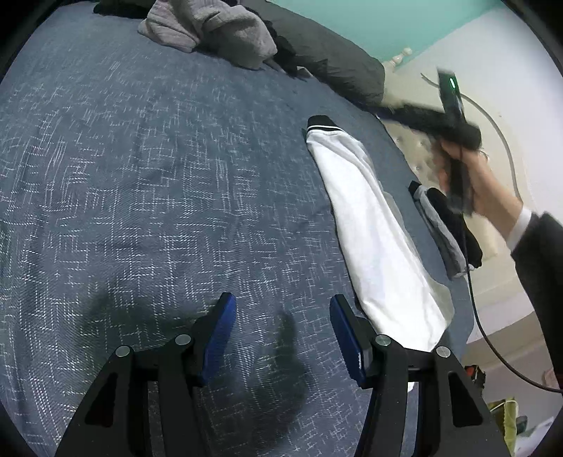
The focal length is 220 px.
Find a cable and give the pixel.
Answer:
(494, 351)

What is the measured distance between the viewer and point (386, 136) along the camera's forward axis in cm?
105.8

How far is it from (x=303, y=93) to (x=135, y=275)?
0.66 metres

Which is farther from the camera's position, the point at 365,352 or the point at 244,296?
the point at 244,296

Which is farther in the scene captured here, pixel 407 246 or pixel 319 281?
pixel 407 246

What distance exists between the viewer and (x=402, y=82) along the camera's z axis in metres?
1.04

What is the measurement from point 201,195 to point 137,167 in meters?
0.06

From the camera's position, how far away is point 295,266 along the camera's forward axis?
21.3cm

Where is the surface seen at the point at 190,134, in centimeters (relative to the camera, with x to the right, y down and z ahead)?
(-9.5, -10.8, 19.4)

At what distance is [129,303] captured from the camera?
0.354 feet

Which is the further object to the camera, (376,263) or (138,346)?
(376,263)

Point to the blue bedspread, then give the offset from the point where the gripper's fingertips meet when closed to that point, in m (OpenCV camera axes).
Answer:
(158,175), offset (-0.102, -0.086, 0.023)

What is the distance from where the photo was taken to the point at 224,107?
25.7cm

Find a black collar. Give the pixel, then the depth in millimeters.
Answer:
(321,121), 367 millimeters

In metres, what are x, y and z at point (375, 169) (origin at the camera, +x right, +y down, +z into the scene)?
(0.290, -0.208, 0.599)

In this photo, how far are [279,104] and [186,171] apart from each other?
30.9cm

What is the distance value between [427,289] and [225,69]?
571 millimetres

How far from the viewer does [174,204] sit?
0.16 metres

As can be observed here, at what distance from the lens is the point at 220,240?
172 mm

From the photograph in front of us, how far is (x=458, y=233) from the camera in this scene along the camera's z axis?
0.60m
